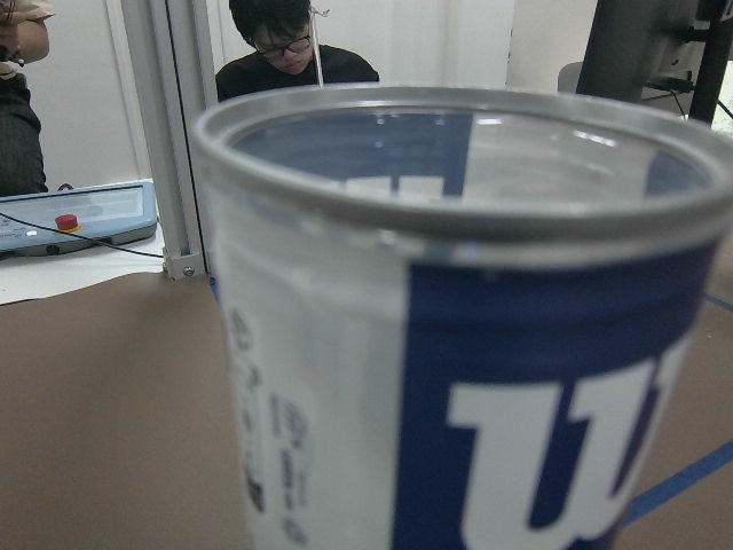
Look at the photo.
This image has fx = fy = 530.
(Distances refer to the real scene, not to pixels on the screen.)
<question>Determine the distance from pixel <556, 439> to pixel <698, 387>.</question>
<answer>0.290 m</answer>
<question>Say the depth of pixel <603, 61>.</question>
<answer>0.823 m</answer>
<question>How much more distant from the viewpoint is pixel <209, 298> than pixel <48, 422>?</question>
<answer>0.135 m</answer>
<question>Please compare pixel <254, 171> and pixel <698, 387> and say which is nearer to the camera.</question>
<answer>pixel <254, 171></answer>
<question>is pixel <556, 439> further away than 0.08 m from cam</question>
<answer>yep</answer>
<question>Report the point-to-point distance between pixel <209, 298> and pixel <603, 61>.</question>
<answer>0.709 m</answer>
